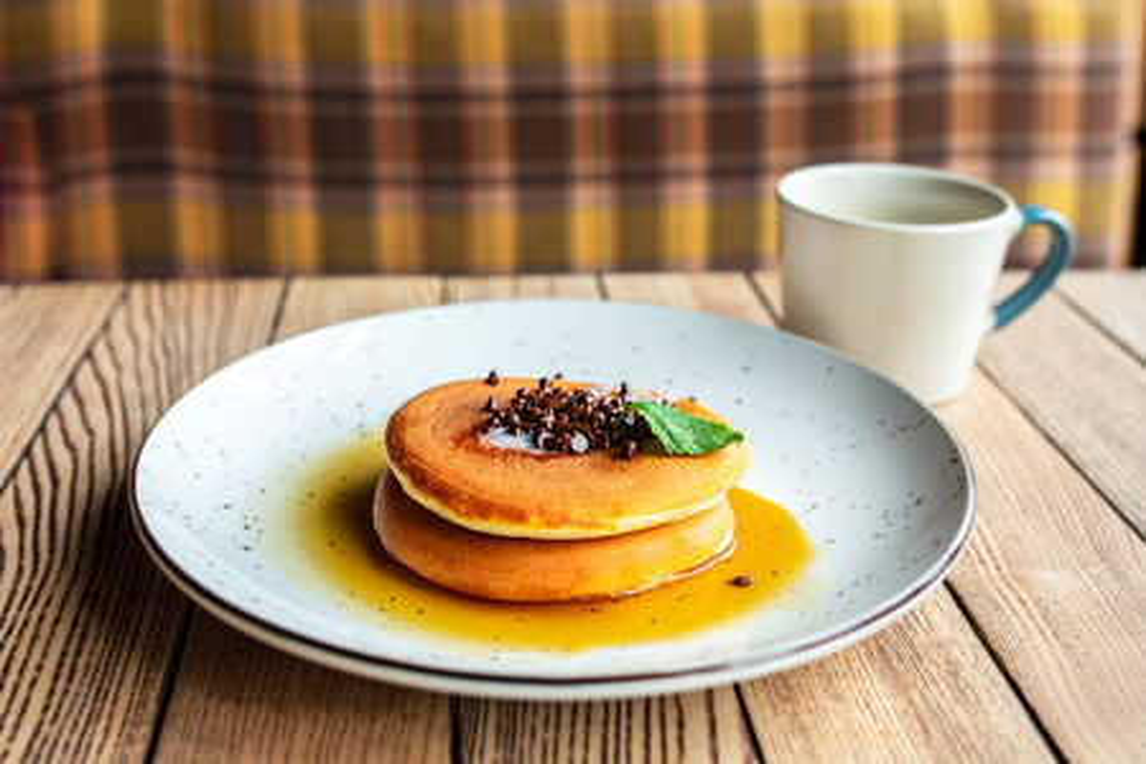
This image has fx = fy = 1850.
Query: What's the depth of the ceramic mug seen at x=905, y=266 in this frame, in cm? No need to be exact. Answer in JSON.
Result: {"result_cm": 70}
Query: So how much further back is the surface at x=1126, y=291 than the surface at x=322, y=449, then, in cm? No need to be exact. Answer in JSON.
Result: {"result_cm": 20}
Query: Taking depth into account, what's the distance between the pancake seen at x=541, y=477 and the ceramic mug seen at x=905, y=266, in cm? No need to be exact. Answer in JSON.
Result: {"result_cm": 21}
Query: Along the viewing direction, how far away is the pancake seen at x=541, y=477, in cm? No need to be exact. Answer in JSON.
Result: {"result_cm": 55}
Query: What's the z-distance of the surface at x=329, y=406 from the camera, in cm? No need to be exact. Answer in JSON.
Result: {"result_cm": 66}
Query: How far away does the surface at x=1073, y=480 sit from the point where this was shot, in cm? No need to be exact. Answer in JSON.
Result: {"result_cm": 65}
